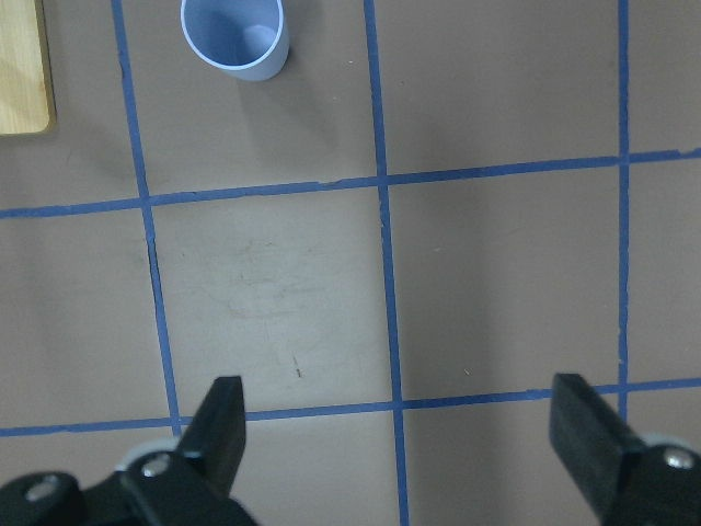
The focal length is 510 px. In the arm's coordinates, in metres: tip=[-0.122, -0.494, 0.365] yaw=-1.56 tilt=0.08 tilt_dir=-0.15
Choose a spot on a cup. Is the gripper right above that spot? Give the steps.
Cup: pixel (239, 37)
Where the gripper would land: (374, 253)
Error right in the image ≈ -0.128 m
Error up in the image ≈ 0.209 m
Image right, in the arm's axes = (cos(yaw), sin(yaw)) = (cos(-1.56), sin(-1.56)) = (0.011, -1.000)
Image up, in the arm's axes = (-sin(yaw), cos(yaw)) = (1.000, 0.011)
Move = error right × image right + error up × image up = -0.128 × (0.011, -1.000) + 0.209 × (1.000, 0.011) = (0.208, 0.130) m
Goal = tip + move = (-0.122, -0.494) + (0.208, 0.130) = (0.086, -0.364) m
Distance to move = √(0.208² + 0.130²) = 0.245 m
Lined up (within 0.02 m)? 0.245 ≥ 0.02, so no
